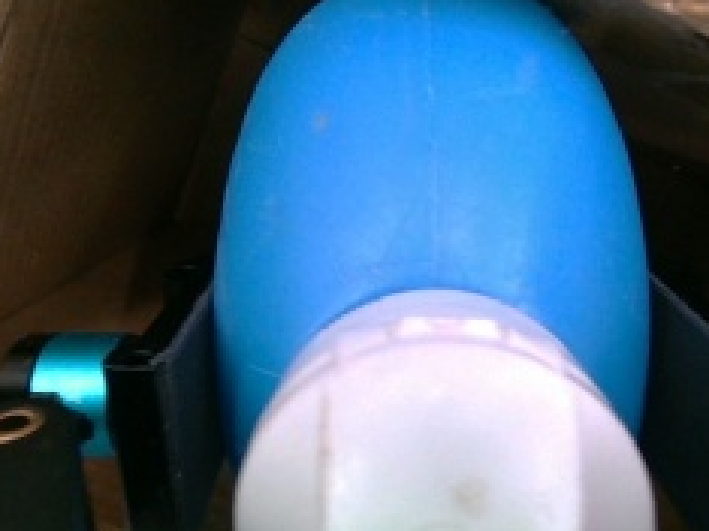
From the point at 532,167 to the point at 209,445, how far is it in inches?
2.13

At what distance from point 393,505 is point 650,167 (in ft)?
0.652

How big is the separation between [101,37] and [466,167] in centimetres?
8.3

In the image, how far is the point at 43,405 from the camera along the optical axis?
7.1 cm

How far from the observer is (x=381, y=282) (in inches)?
2.91

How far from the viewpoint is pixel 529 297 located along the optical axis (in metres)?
0.074

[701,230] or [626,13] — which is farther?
[701,230]

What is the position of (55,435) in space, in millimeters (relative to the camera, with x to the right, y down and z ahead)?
(-30, 17, 67)

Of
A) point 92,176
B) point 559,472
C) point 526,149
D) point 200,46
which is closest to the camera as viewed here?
point 559,472

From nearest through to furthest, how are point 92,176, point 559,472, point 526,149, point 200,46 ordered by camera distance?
point 559,472 → point 526,149 → point 92,176 → point 200,46

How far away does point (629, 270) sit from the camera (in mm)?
82

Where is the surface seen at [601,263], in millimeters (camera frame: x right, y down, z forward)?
(30, 0, 79)

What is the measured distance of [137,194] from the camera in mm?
191

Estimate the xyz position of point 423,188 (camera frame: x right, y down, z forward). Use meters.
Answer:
(0.008, -0.009, 0.076)

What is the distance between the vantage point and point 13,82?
3.91 inches

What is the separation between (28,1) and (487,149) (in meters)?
0.068

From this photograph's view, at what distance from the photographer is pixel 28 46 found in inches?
3.91

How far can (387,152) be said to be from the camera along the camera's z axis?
78 mm

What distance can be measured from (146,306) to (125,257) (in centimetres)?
2.3

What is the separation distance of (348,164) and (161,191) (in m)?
0.149

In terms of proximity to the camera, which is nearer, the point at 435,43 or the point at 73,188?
the point at 435,43

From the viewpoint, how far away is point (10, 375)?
77mm

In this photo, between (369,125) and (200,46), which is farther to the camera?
(200,46)
